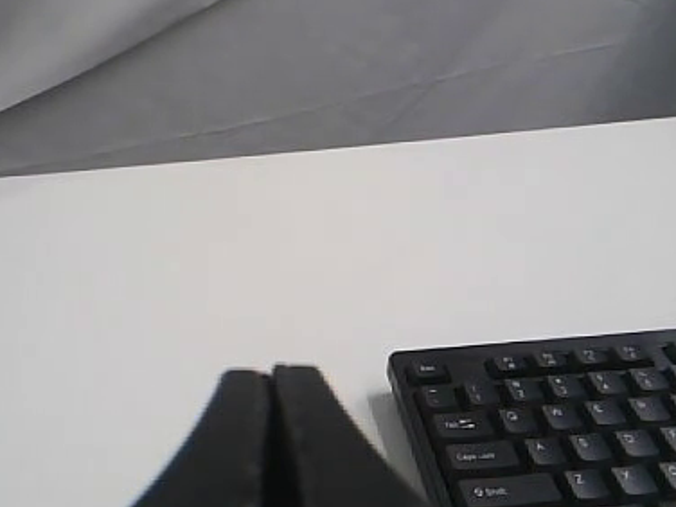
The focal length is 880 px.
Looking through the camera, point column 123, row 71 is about 0.91 metres away.
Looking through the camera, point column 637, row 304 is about 0.50 metres away.
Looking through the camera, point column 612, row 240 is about 0.55 metres away.
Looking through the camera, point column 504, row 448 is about 0.36 metres away.
